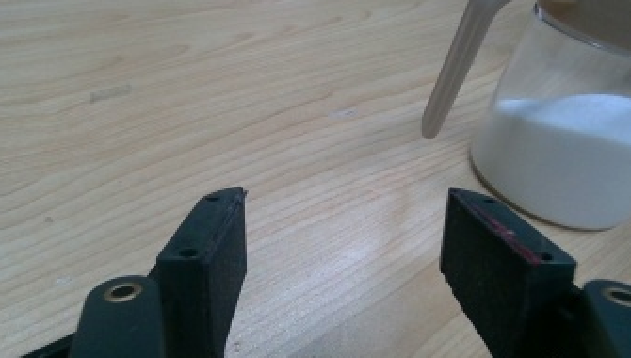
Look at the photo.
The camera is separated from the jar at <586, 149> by 6 in.
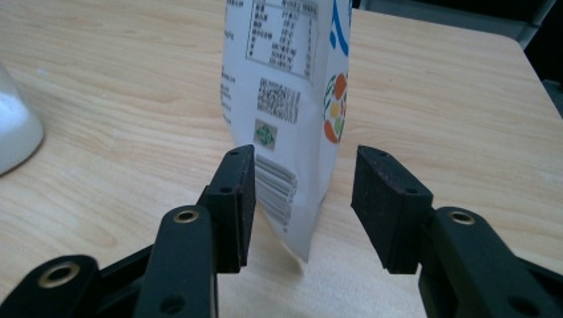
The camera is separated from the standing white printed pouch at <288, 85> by 5 in.
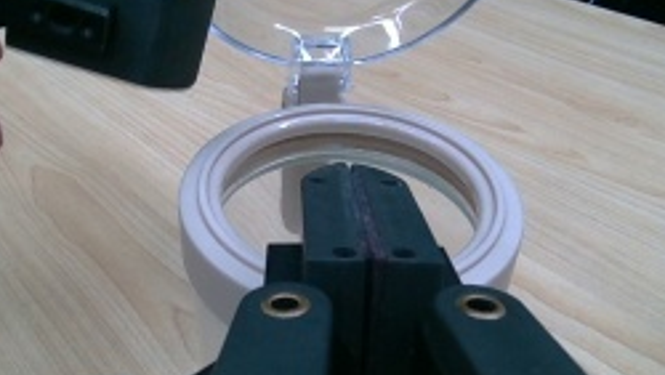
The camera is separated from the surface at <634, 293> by 9 in.
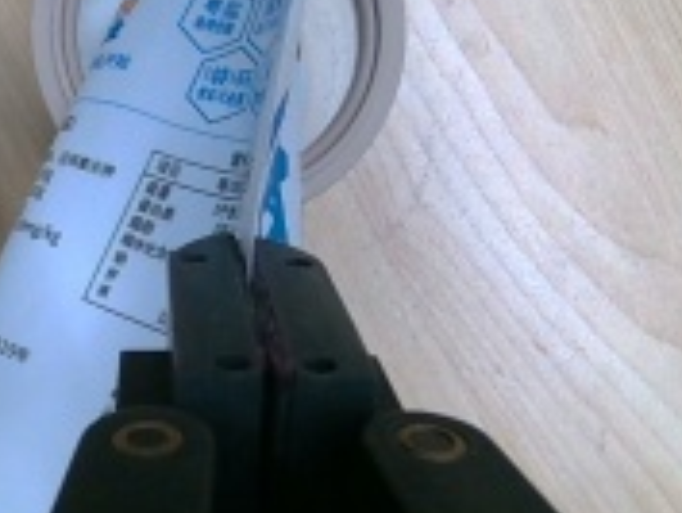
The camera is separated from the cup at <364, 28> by 7 in.
